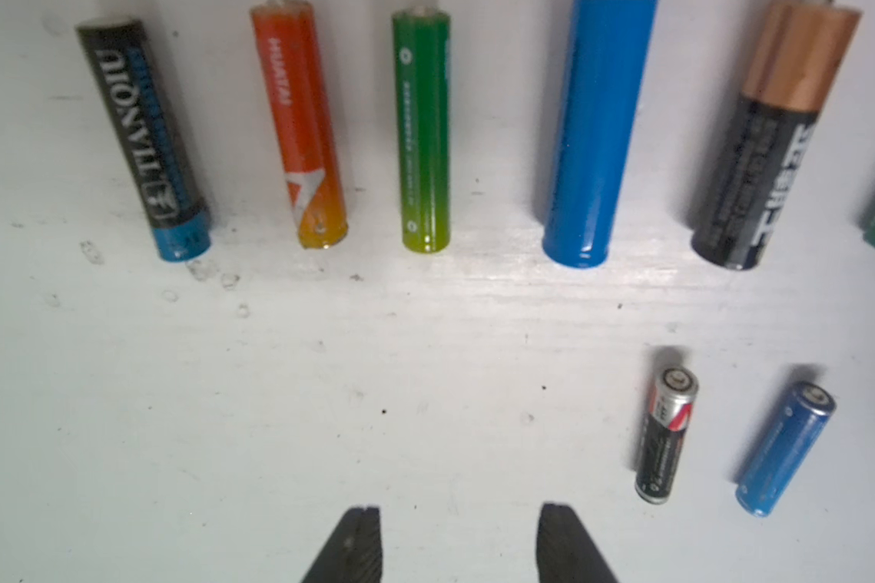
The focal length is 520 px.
Centering the tool tip on the big blue battery near (599, 128) calls for a sideways translation of 2.3cm right.
Moving straight along its axis, the tool tip reaches the level of the big blue battery near (599, 128) after 2.8cm.
